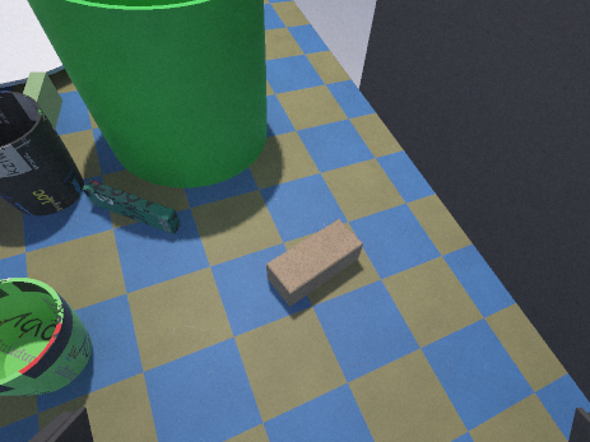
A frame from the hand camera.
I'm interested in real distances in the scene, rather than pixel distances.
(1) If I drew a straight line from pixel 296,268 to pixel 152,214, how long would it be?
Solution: 4 inches
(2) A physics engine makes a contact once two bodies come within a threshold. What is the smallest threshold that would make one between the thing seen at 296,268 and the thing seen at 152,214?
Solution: 3 inches
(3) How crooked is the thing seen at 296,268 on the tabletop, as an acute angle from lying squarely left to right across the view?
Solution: 37 deg
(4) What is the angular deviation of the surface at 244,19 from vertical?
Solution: 0 deg
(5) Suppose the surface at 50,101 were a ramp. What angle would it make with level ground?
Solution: 90 deg
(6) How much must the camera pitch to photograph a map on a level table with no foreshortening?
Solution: 35 deg
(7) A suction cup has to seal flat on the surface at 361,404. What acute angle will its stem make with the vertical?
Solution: 0 deg
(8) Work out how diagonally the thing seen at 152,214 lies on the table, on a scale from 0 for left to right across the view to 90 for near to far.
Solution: 22 deg
